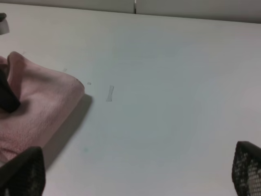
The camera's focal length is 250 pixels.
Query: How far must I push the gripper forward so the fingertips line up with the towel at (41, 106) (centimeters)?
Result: Approximately 26.5 cm.
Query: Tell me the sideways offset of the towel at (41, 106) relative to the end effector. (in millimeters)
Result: 145 mm to the left, roughly.
